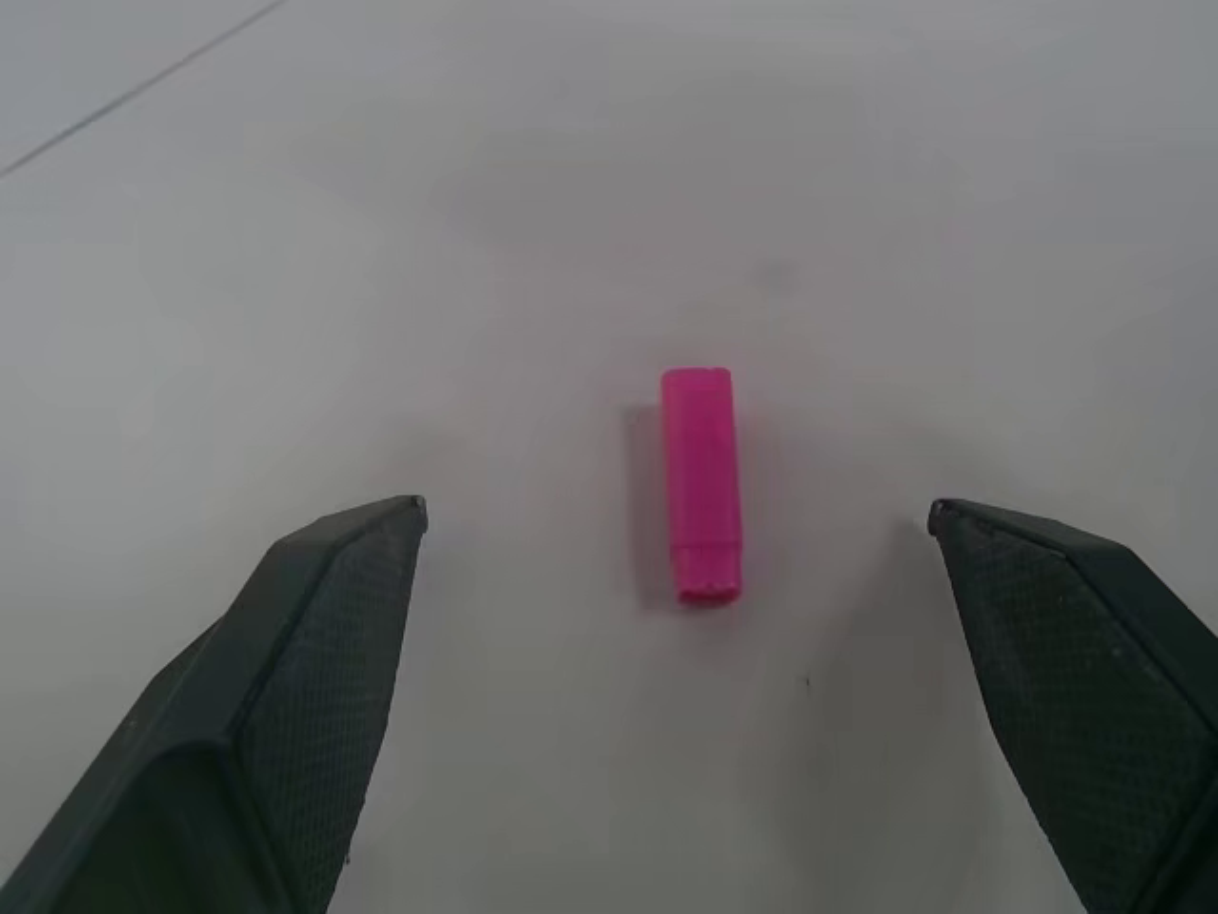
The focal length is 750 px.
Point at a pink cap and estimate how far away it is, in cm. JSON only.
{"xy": [699, 423], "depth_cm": 10.5}
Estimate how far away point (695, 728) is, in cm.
9.9
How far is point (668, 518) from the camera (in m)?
0.104
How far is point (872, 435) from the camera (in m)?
0.113
